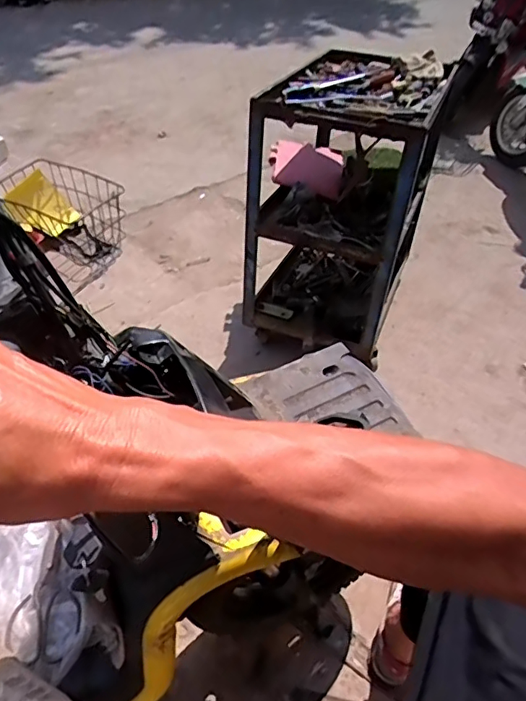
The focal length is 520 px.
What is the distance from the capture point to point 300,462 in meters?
0.27

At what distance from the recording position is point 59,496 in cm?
23.5

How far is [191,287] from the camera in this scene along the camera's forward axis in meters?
1.73

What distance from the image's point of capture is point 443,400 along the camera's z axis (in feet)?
4.75

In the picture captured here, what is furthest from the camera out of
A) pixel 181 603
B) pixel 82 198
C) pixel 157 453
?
pixel 82 198

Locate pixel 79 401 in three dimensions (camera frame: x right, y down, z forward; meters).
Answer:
(-0.090, 0.025, 0.254)

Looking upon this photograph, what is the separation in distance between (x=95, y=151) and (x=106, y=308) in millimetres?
916

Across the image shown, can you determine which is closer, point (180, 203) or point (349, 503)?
point (349, 503)

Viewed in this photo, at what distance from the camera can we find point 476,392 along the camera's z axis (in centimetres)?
147.7

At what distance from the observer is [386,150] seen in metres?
1.02

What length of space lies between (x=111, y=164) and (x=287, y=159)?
0.96 meters

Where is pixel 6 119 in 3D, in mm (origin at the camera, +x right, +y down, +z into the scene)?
(-1125, -1011, 2264)

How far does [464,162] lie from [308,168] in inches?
48.53

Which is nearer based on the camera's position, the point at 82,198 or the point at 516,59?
the point at 82,198

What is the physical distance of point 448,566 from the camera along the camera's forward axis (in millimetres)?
285

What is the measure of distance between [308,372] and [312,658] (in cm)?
63.0

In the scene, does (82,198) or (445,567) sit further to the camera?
(82,198)

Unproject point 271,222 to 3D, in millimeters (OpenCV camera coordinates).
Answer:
(21, -327, 1325)

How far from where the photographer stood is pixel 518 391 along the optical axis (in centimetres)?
150.6

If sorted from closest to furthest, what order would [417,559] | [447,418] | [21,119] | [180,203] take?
[417,559]
[447,418]
[180,203]
[21,119]

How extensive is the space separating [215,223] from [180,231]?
0.14 meters

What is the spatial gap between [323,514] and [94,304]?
1.49m

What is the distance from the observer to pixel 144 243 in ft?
6.11
